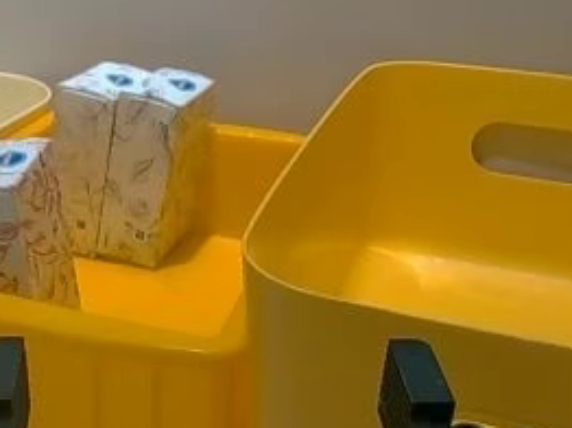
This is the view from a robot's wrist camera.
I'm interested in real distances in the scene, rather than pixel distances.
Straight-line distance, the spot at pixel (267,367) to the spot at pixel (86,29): 0.343 meters.
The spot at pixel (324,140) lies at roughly 0.384 meters from the camera.
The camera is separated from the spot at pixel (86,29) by 0.532 meters.
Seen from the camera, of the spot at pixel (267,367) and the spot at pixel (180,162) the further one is the spot at pixel (180,162).
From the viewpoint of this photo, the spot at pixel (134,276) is 0.470 meters away.
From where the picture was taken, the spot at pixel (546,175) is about 0.505 meters away.
